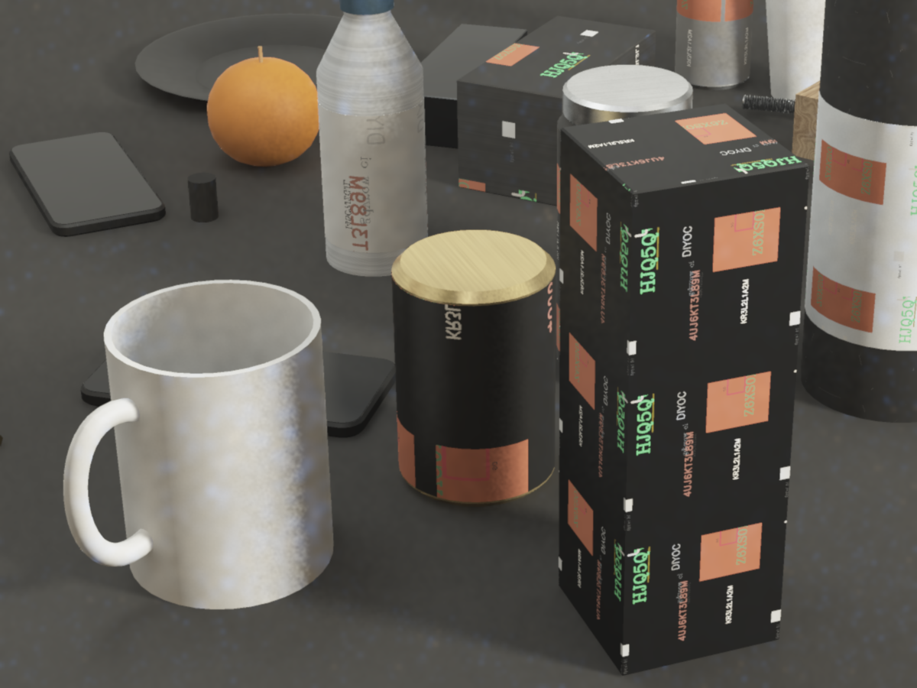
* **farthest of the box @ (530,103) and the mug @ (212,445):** box
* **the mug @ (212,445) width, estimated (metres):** 0.113
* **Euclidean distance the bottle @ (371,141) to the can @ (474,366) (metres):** 0.260
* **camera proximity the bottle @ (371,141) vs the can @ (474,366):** can
